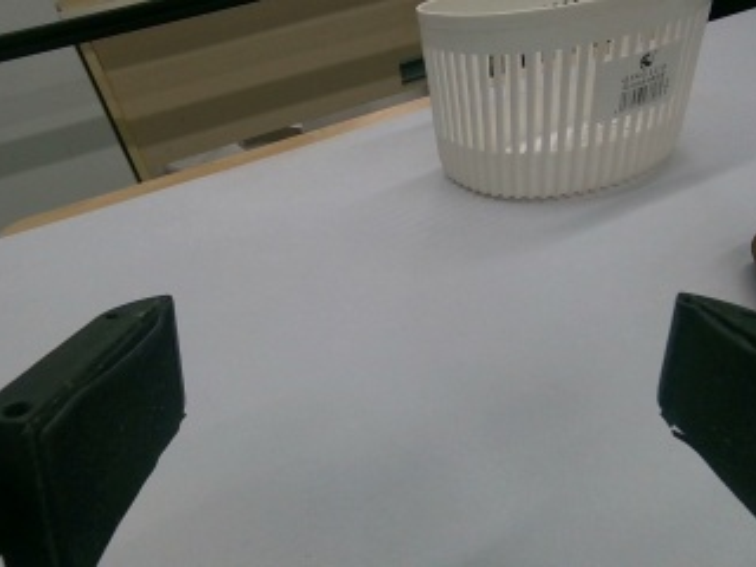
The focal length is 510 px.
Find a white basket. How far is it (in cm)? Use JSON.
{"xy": [561, 76], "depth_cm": 24.7}
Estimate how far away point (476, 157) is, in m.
0.293
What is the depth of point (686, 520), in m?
0.139
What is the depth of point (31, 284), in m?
0.317
